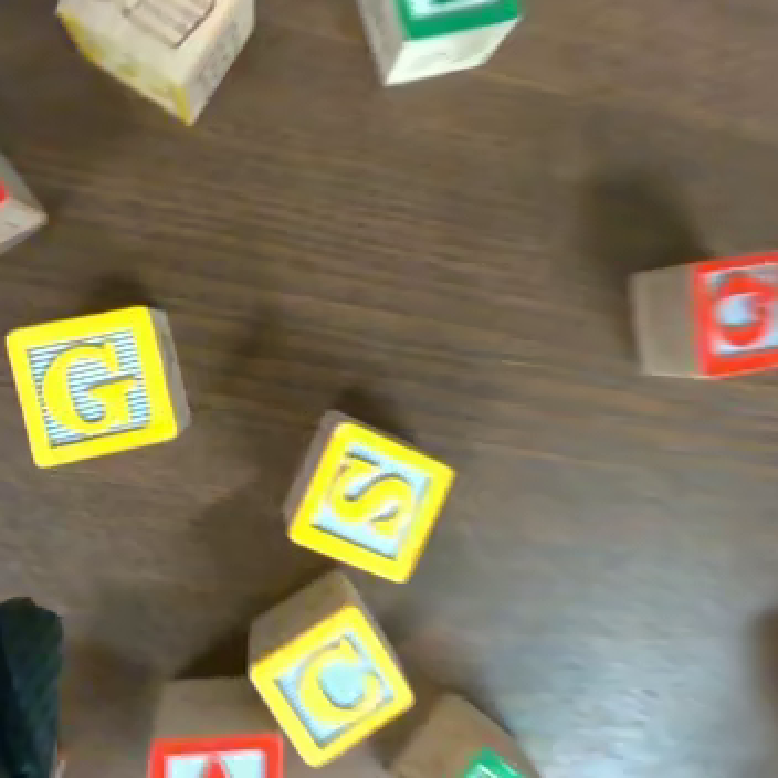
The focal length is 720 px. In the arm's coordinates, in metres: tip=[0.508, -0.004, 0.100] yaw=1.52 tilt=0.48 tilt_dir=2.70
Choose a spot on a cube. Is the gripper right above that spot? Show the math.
Cube: pixel (93, 361)
Where the gripper would land: (345, 519)
Gap right in the picture ≈ -0.056 m
Gap up in the picture ≈ 0.036 m
Picture right, in the arm's axes = (cos(yaw), sin(yaw)) = (cos(1.52), sin(1.52)) = (0.051, 0.999)
Picture up, in the arm's axes = (-sin(yaw), cos(yaw)) = (-0.999, 0.051)
Move = gap right × picture right + gap up × picture up = -0.056 × (0.051, 0.999) + 0.036 × (-0.999, 0.051) = (-0.039, -0.054) m
New position = tip + move = (0.508, -0.004) + (-0.039, -0.054) = (0.469, -0.058) m
Distance to move = √((-0.039)² + (-0.054)²) = 0.067 m
Lined up (within 0.02 m)? 0.067 ≥ 0.02, so no
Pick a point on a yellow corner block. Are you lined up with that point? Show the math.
Yellow corner block: pixel (374, 487)
Where the gripper would land: (345, 519)
Gap right in the picture ≈ 0.007 m
Gap up in the picture ≈ 0.007 m
Picture right, in the arm's axes = (cos(yaw), sin(yaw)) = (cos(1.52), sin(1.52)) = (0.051, 0.999)
Picture up, in the arm's axes = (-sin(yaw), cos(yaw)) = (-0.999, 0.051)
Move = gap right × picture right + gap up × picture up = 0.007 × (0.051, 0.999) + 0.007 × (-0.999, 0.051) = (-0.007, 0.007) m
New position = tip + move = (0.508, -0.004) + (-0.007, 0.007) = (0.501, 0.003) m
Distance to move = √((-0.007)² + 0.007²) = 0.010 m
Lined up (within 0.02 m)? 0.010 < 0.02, so yes
